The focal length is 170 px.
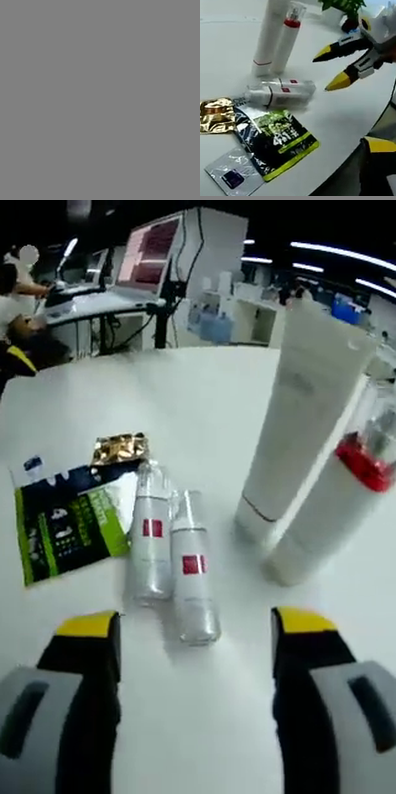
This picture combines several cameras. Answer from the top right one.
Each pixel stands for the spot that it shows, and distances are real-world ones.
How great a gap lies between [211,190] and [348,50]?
34.3 centimetres

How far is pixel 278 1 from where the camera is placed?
0.264 meters

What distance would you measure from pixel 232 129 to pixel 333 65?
0.411 metres

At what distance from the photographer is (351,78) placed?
300mm

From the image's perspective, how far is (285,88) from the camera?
0.316 meters

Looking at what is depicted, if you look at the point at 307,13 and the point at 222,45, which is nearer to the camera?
the point at 222,45

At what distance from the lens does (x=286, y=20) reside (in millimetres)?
324

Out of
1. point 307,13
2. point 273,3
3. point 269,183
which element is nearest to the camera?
point 269,183

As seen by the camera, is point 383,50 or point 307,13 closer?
point 383,50

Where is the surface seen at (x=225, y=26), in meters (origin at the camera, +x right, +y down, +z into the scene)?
(-0.239, -0.234, 0.488)

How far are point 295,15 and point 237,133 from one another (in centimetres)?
25.4

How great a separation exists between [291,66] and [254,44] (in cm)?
13.3

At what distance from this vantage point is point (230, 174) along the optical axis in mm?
188

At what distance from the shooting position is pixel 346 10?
2.981ft

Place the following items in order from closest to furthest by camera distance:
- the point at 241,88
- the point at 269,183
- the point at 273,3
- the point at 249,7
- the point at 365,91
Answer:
1. the point at 269,183
2. the point at 273,3
3. the point at 241,88
4. the point at 365,91
5. the point at 249,7

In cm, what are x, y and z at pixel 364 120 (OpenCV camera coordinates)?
(16.1, 5.8, 38.6)

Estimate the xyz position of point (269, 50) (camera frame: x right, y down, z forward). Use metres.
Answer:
(-0.055, -0.095, 0.328)

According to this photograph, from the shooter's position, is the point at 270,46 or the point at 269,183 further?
the point at 270,46

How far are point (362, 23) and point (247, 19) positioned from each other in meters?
0.494

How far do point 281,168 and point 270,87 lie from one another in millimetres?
144

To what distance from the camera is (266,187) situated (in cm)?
19.9

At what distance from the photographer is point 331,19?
0.994 metres

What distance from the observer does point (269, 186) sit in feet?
0.658
